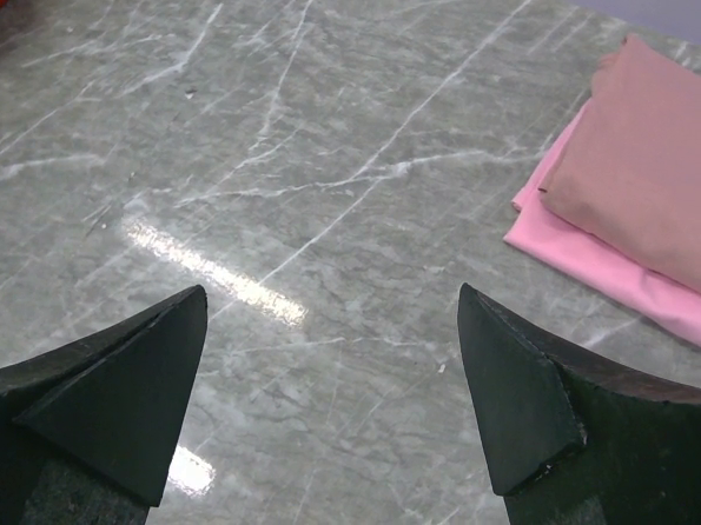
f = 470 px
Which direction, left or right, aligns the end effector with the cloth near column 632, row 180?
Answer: The answer is right.
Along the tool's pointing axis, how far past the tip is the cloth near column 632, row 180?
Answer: 191 mm along the approach axis.
